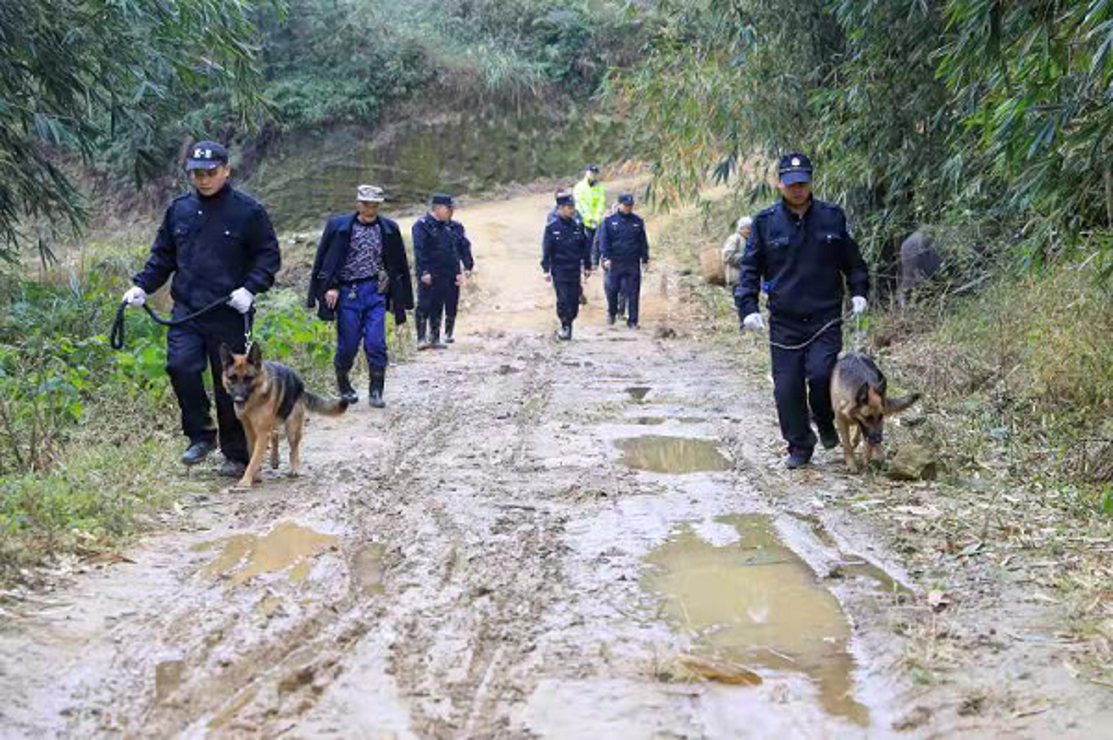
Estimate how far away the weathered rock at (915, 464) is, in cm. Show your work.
Edge pixels: (887, 463), (937, 463)
True size ≈ 29.6 cm
Apparent size = 937 - 887 = 50 px
Focal length ≈ 1180 px
Depth = focal length * true size / apparent size = 1180 * 29.6 / 50 = 698.6 cm
